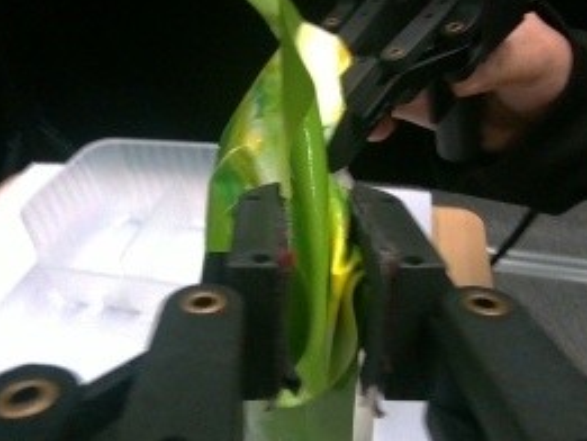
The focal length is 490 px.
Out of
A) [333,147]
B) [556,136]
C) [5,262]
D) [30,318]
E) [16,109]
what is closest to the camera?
[333,147]

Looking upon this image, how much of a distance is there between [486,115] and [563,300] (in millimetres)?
1204

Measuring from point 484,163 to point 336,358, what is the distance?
21.8 cm

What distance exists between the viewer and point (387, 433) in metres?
0.326

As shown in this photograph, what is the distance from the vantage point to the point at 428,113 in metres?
0.251

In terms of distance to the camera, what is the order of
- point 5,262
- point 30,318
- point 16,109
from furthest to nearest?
point 16,109, point 5,262, point 30,318

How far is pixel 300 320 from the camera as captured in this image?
89 millimetres

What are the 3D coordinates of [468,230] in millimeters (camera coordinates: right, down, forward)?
(183, 10, 520)

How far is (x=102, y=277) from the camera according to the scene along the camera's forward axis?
0.385 m

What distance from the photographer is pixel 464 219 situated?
0.534 m

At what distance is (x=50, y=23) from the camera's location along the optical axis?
118.3 centimetres

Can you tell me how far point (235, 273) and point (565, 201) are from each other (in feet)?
0.871

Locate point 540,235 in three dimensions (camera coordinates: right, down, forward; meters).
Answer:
(0.728, 0.043, 1.472)

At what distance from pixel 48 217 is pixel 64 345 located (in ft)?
0.361

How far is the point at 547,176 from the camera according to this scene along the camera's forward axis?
270mm

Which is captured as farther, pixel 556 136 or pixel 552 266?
pixel 552 266

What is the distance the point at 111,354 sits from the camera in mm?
381

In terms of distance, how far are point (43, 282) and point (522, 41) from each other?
43.0cm

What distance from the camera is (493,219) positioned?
1.476m

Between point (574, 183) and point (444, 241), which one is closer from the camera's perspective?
point (574, 183)

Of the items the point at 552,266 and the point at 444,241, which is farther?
the point at 552,266

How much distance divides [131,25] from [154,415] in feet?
3.895

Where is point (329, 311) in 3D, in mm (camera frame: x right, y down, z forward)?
(6, 16, 87)
